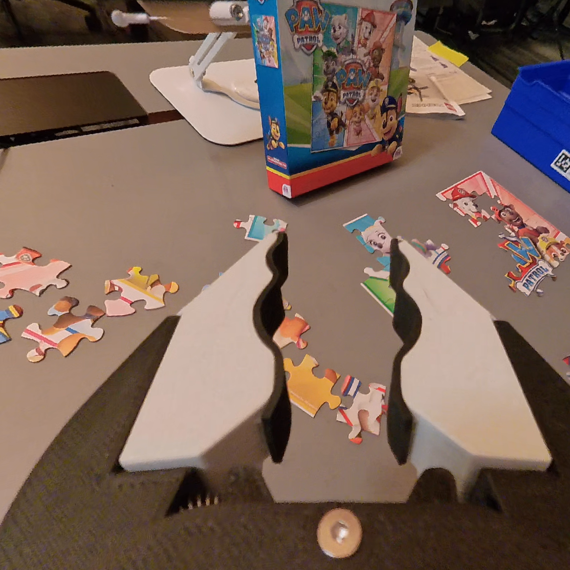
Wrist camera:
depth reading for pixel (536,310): 358 millimeters
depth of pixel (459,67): 716 millimeters
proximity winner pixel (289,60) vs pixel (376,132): pixel (289,60)
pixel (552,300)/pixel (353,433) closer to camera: pixel (353,433)
